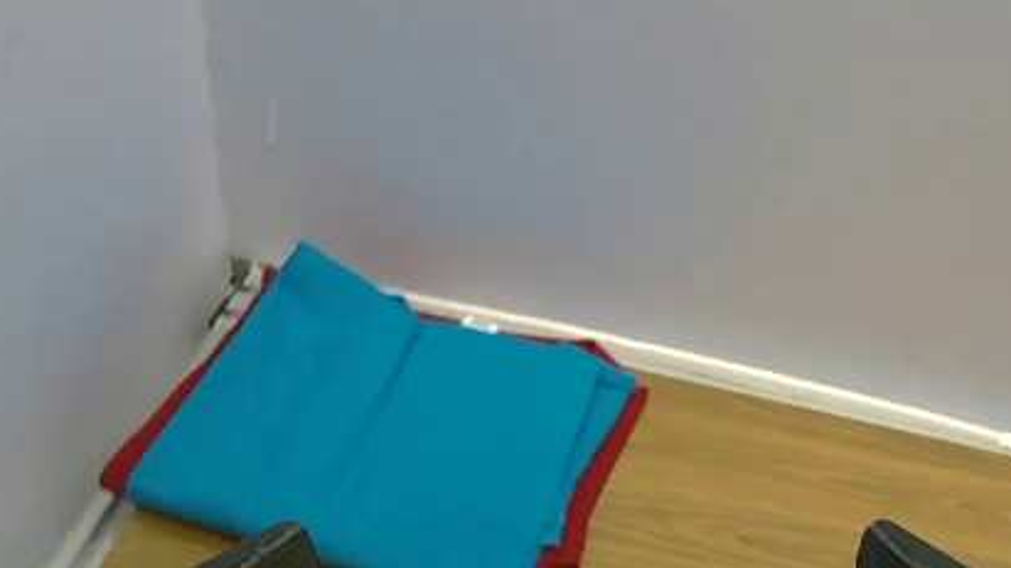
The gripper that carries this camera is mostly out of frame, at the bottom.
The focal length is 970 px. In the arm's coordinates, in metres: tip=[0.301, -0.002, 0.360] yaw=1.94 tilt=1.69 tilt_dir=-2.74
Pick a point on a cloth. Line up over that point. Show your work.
Cloth: at (436, 451)
Where the gripper would land: below the image
Gap right in the image: about -0.045 m
Gap up in the image: about 0.316 m
Image right, in the arm's axes = (cos(yaw), sin(yaw)) = (cos(1.94), sin(1.94)) = (-0.361, 0.933)
Image up, in the arm's axes = (-sin(yaw), cos(yaw)) = (-0.933, -0.361)
Move = gap right * image right + gap up * image up = -0.045 * (-0.361, 0.933) + 0.316 * (-0.933, -0.361) = (-0.279, -0.156) m
Goal = tip + move = (0.301, -0.002) + (-0.279, -0.156) = (0.022, -0.158) m
Length of the move = sqrt((-0.279)^2 + (-0.156)^2) = 0.320 m
Lined up before the move (within 0.02 m)? 0.320 >= 0.02, so no
